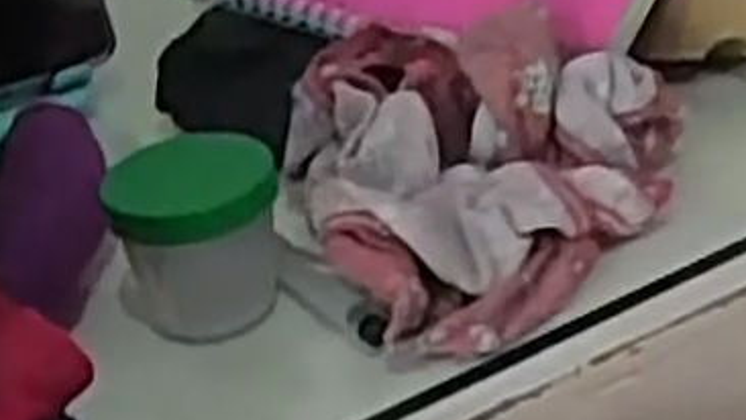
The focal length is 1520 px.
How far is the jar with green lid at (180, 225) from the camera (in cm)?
44.9
